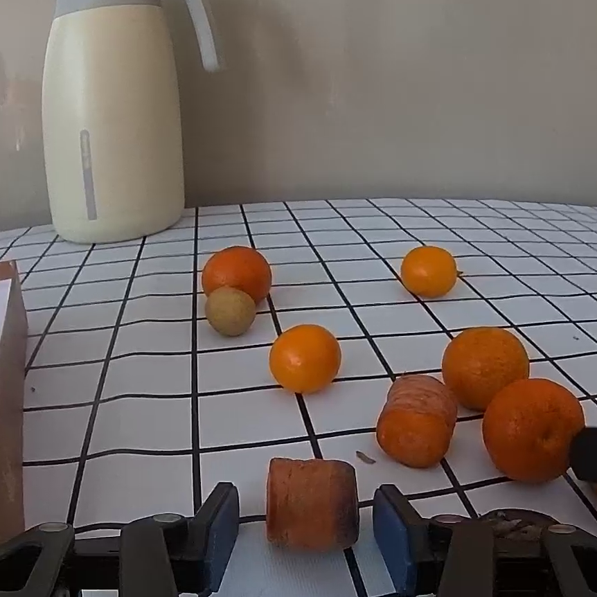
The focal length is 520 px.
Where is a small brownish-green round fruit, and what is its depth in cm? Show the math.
Location: (228, 307)
Edges: (205, 305), (253, 317)
Apparent size = √((253 − 205)² + (317 − 305)²) = 49 px
Physical size ≈ 2.7 cm
Depth = focal length × physical size / apparent size = 520 × 2.7 / 49 = 28.7 cm
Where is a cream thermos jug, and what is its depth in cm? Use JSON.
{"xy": [109, 76], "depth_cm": 35.9}
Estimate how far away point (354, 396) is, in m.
0.236
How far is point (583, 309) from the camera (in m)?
0.322
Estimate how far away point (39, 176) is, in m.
0.502
